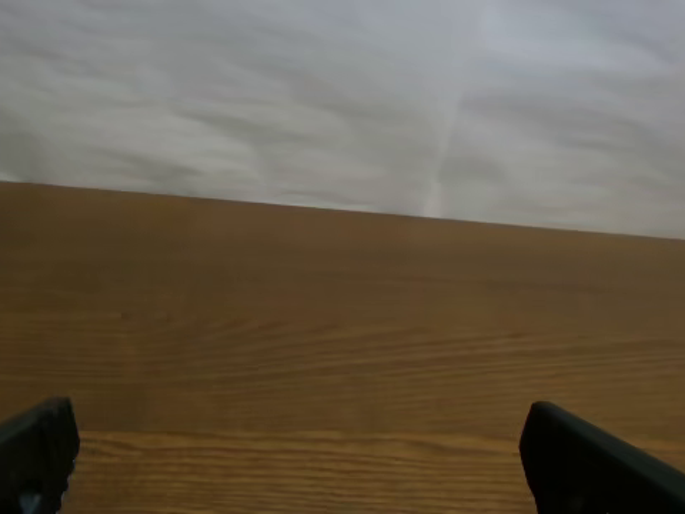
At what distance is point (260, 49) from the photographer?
540 millimetres

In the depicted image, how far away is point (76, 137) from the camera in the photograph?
21.78 inches

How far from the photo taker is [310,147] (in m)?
0.614

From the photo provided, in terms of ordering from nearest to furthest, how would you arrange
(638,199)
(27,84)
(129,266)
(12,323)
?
(12,323), (129,266), (27,84), (638,199)

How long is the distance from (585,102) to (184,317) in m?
0.583

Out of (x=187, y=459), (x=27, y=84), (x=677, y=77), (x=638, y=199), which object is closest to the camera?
(x=187, y=459)

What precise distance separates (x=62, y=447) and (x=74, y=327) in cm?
31.7

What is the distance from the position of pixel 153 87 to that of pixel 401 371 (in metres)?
0.436

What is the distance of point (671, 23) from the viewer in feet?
2.002

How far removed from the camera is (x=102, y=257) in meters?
0.453

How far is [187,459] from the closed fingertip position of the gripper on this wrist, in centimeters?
22.1

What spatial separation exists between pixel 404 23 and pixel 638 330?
0.426 m

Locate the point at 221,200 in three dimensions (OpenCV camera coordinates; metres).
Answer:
(-0.167, -0.078, 0.626)

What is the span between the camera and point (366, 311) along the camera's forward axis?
455 mm

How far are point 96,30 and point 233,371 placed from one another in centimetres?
42.5

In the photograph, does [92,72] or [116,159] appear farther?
[116,159]

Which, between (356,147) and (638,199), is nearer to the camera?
(356,147)

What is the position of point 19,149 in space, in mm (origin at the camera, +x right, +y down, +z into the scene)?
(-413, -138, 548)

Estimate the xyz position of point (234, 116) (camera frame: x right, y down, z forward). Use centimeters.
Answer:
(-13.7, -17.8, 57.6)

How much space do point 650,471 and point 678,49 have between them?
0.736 meters

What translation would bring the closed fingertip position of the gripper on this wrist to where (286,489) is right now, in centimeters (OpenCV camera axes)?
(-2.4, 10.4, 17.9)

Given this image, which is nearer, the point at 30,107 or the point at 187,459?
the point at 187,459

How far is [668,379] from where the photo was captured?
1.474 ft

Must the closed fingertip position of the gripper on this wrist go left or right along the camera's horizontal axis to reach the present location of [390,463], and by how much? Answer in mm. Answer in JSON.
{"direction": "right", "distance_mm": 41}

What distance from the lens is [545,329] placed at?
0.486 meters

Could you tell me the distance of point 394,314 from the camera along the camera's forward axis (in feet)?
1.507

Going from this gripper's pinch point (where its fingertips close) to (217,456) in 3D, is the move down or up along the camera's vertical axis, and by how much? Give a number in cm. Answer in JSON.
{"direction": "down", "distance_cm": 9.0}
